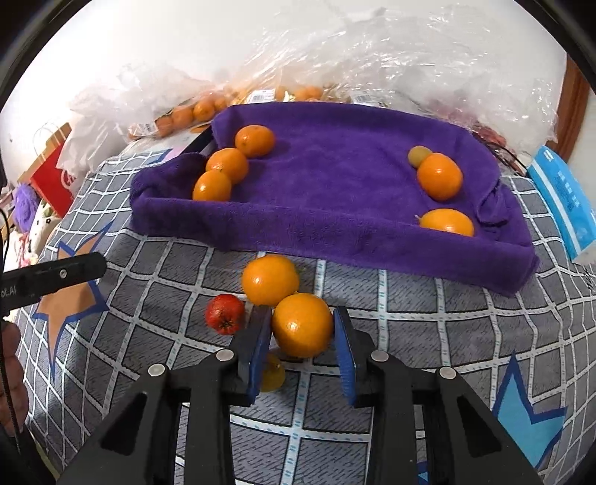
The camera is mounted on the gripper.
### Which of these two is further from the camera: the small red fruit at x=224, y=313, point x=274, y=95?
point x=274, y=95

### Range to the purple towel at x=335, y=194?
18.9 cm

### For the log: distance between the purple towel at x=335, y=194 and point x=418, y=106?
21.4 cm

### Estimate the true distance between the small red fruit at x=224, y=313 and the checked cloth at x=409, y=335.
10.9 cm

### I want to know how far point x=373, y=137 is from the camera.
24.4 cm

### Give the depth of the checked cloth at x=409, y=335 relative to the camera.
12.2 cm

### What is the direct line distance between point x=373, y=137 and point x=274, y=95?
16.4 cm

